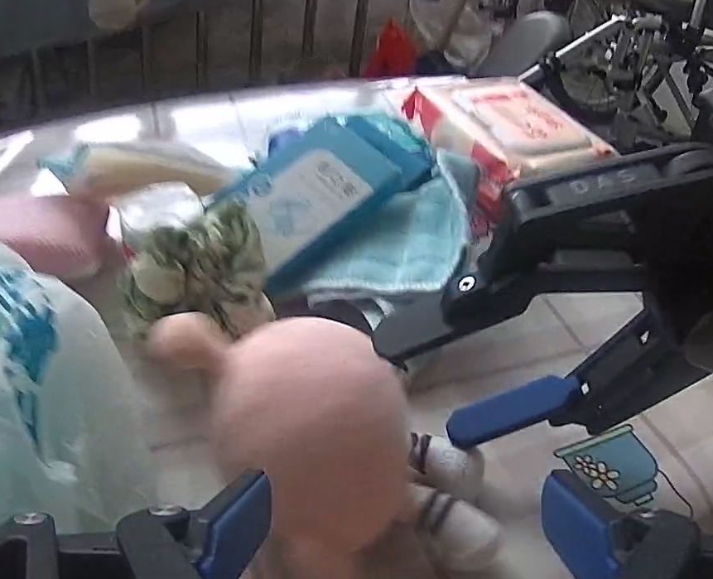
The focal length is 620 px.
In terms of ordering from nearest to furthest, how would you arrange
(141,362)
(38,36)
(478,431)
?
(478,431) → (141,362) → (38,36)

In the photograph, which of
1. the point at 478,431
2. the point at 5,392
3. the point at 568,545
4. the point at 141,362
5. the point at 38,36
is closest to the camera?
the point at 568,545

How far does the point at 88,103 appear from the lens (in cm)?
142.8

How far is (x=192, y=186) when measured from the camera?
14.01 inches

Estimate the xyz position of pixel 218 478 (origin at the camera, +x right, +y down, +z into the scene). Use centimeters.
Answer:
(-6.2, 8.2, 25.8)

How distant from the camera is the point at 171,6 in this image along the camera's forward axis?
1306 millimetres

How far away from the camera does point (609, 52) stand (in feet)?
3.176

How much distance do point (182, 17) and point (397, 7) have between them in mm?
585

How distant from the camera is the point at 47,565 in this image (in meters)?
0.078

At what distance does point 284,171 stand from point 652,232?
240 millimetres

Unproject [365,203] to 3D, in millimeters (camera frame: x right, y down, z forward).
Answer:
(5, -48, 341)

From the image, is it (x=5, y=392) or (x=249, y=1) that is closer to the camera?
(x=5, y=392)

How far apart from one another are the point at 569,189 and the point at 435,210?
0.187m

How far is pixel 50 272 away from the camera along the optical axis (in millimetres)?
318

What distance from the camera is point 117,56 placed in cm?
139.5

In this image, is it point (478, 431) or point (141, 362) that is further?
point (141, 362)

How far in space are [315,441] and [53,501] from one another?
84 mm

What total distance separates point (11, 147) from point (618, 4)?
115.6cm

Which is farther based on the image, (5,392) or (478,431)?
(478,431)

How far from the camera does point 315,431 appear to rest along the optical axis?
19.2 centimetres

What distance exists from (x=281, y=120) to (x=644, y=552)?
485 mm

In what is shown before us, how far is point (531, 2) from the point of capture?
1297 millimetres

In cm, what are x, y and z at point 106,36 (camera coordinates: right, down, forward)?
(-59.3, -60.3, 128.6)
